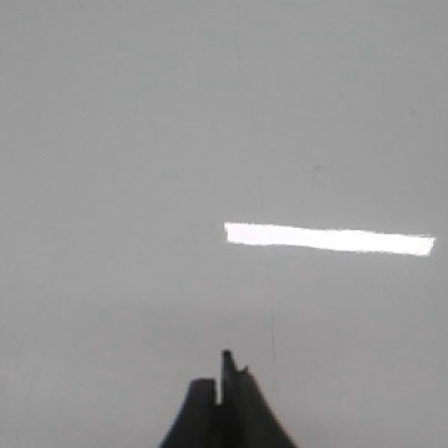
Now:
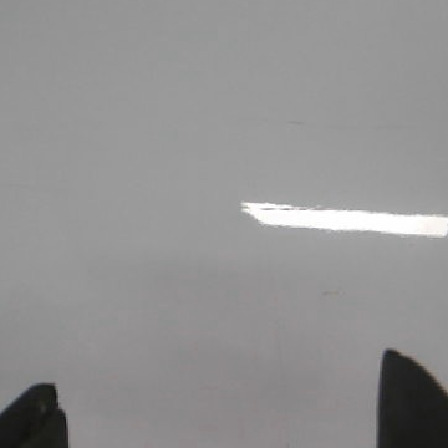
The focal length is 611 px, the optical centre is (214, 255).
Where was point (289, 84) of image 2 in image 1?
out of view
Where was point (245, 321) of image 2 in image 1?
[227, 200]
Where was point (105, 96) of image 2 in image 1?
out of view
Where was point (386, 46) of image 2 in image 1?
out of view
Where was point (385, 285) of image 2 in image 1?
[383, 157]
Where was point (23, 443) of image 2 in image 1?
on the gripper
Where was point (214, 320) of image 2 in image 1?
[191, 200]
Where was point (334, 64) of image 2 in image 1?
out of view
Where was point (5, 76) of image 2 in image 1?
out of view
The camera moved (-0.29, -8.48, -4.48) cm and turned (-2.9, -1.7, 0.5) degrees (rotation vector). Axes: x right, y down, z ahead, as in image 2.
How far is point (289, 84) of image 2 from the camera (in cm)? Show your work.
Match in image 1: out of view, so can't triangulate
Depth by eye ≈ 36.0 cm
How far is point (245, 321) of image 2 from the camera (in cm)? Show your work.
Match in image 1: (227, 200)
Lens distortion: small
Without the rotation = (227, 200) rotated by (2.9, 1.7, -0.5) degrees = (245, 168)
Shift in y = 168 - 321 = -153 px
Pixels from centre = 168 - 255 = -87 px
Depth = (focal length × move down - pixels from centre × move ahead) / shift = (611 × (-8.48) - (-87) × (-4.48)) / (-153) = (-5181.28 - 389.76) / (-153) = -5571.04 / (-153) = 36.4 cm
